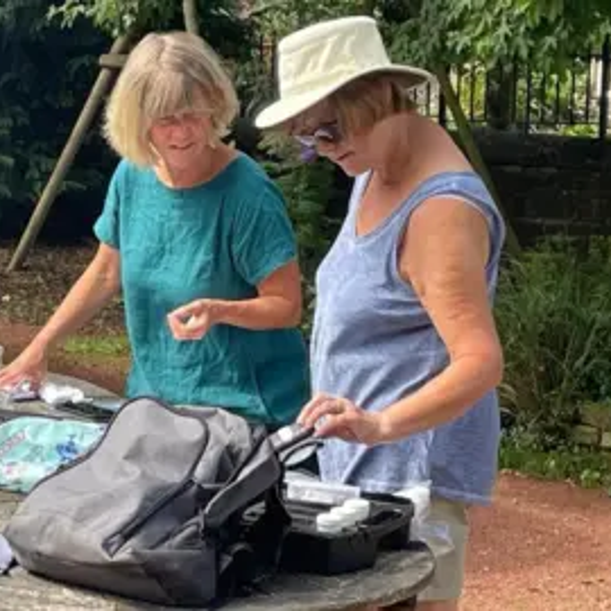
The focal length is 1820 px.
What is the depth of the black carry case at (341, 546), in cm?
277.0
